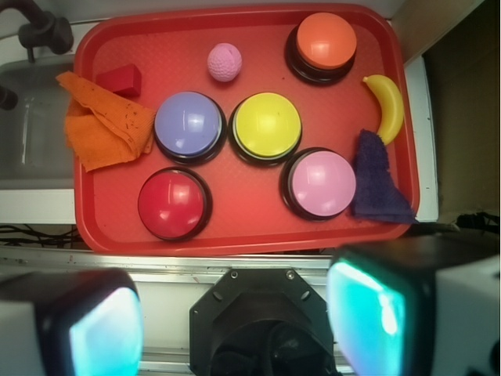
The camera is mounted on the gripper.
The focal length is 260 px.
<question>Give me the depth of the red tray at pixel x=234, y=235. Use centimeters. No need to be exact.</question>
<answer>Around 30 cm.</answer>
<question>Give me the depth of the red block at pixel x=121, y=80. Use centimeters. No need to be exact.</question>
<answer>Around 30 cm.</answer>
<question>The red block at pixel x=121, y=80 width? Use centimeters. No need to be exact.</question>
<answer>It measures about 3 cm.</answer>
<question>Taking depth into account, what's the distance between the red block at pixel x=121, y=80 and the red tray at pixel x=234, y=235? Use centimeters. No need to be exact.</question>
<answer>approx 23 cm</answer>
